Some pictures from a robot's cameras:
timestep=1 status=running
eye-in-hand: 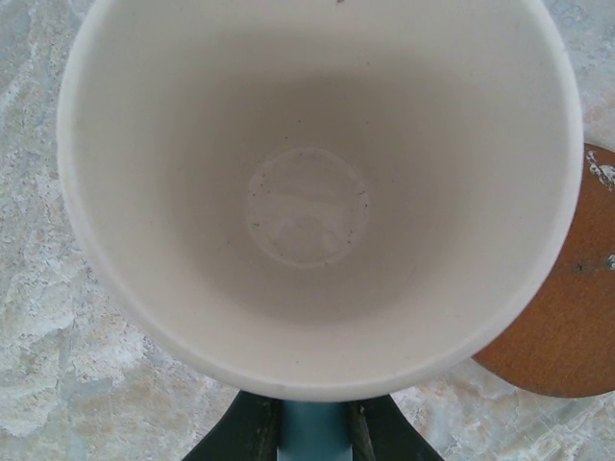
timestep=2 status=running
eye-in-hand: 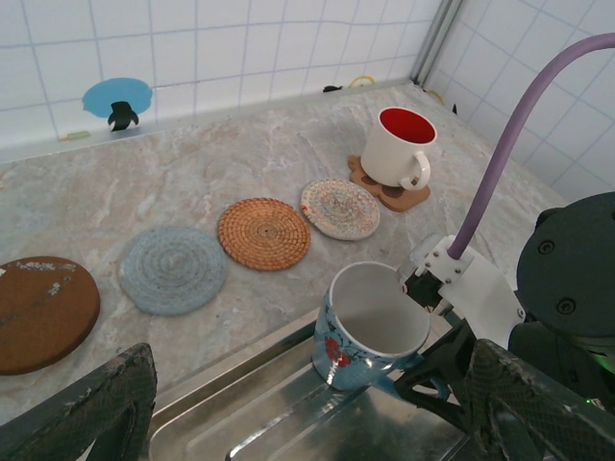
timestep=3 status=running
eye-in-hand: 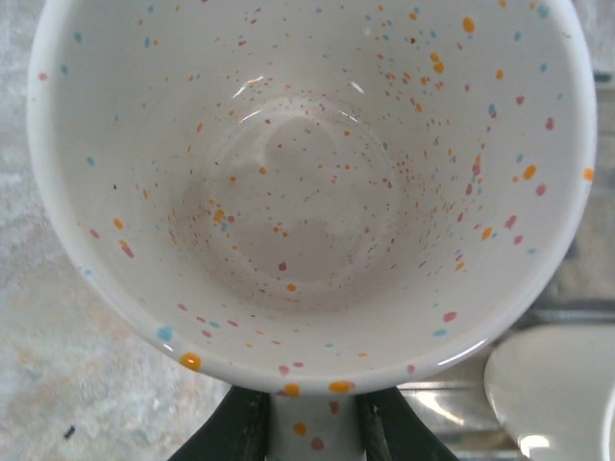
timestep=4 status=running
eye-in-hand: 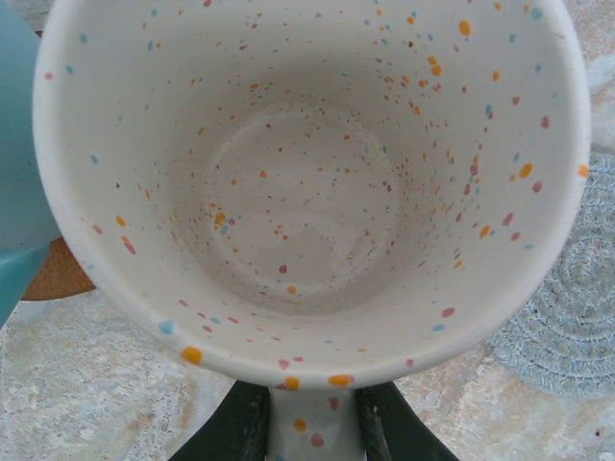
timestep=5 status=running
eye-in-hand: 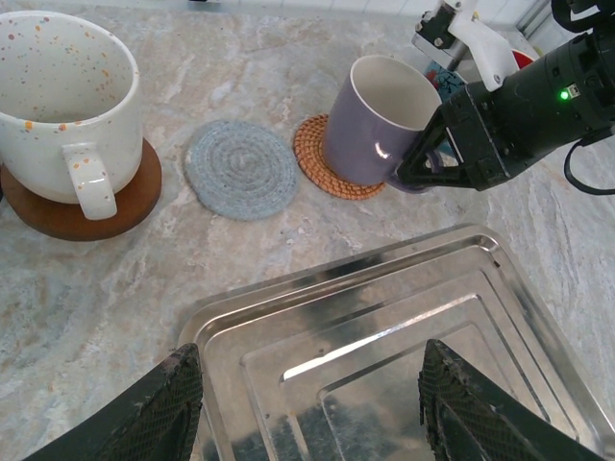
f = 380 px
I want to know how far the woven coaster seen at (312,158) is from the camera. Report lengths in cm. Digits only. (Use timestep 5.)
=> 37.7
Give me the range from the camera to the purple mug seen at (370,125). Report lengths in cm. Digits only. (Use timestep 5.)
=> 30.0
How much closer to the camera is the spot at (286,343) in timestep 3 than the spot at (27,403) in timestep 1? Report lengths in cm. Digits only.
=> 9.8
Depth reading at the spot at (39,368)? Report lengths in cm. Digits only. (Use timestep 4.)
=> 15.7
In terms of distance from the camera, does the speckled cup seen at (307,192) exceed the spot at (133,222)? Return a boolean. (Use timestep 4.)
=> true
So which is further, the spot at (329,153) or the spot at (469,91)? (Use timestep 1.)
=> spot at (329,153)
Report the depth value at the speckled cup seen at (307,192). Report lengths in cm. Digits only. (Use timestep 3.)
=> 14.5
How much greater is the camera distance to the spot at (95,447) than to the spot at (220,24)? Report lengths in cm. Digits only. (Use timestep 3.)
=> 11.7
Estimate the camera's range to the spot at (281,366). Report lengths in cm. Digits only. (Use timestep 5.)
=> 28.0
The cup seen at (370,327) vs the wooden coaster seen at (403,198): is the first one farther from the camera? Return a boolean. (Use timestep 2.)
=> false
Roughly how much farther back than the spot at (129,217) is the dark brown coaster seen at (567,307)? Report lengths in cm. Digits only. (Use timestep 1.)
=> 8.4
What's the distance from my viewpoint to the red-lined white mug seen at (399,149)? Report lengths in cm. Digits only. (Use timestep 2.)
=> 48.3
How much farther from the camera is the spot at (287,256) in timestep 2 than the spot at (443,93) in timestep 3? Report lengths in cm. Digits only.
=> 33.0
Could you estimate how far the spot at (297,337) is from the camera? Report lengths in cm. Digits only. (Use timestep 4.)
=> 7.6
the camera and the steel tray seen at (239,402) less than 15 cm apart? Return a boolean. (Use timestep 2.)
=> false
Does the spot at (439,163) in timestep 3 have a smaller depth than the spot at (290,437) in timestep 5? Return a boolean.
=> true
